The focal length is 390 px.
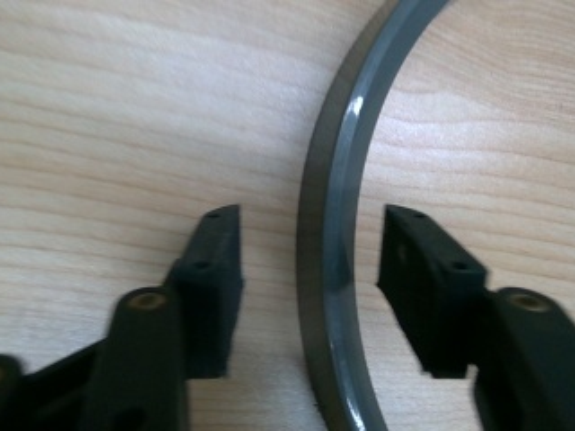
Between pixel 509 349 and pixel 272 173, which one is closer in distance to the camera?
pixel 509 349

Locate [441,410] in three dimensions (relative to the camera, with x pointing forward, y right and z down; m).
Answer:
(0.132, 0.051, 0.066)

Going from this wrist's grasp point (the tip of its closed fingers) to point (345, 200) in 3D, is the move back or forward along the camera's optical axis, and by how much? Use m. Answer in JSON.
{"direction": "back", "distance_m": 0.021}

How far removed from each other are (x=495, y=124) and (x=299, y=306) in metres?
0.096

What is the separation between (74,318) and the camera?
0.102 m

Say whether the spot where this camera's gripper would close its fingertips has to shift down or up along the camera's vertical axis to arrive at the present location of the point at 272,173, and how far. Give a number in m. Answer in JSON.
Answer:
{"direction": "up", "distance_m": 0.021}

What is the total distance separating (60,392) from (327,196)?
0.063 m

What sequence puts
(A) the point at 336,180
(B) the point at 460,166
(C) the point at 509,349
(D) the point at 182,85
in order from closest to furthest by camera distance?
(C) the point at 509,349
(A) the point at 336,180
(D) the point at 182,85
(B) the point at 460,166

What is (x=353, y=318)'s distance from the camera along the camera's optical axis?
9.3 centimetres

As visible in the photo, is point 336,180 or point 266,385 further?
point 266,385

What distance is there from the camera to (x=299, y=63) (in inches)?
4.82

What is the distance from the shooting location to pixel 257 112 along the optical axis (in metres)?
0.118

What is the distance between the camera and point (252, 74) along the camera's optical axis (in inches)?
4.65

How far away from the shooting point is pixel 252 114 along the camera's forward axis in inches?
4.64

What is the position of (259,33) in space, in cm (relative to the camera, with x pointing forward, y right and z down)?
(11.9, -0.9, -5.6)

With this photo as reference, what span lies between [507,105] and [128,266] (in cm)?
14.0

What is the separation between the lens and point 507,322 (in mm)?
64

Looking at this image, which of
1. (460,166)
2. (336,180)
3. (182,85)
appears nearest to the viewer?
(336,180)

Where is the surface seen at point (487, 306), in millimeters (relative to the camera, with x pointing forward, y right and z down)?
(70, 35, 16)

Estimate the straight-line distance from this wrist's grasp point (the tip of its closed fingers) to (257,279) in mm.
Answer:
18

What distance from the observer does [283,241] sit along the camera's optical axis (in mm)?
119

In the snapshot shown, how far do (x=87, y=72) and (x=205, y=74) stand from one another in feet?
0.107

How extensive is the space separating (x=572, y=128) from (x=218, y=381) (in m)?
0.157

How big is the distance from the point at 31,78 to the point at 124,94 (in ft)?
0.078

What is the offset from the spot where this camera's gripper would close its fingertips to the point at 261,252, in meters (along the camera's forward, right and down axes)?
(0.003, -0.013, 0.003)

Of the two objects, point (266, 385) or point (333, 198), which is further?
point (266, 385)

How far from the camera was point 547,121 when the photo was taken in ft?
0.487
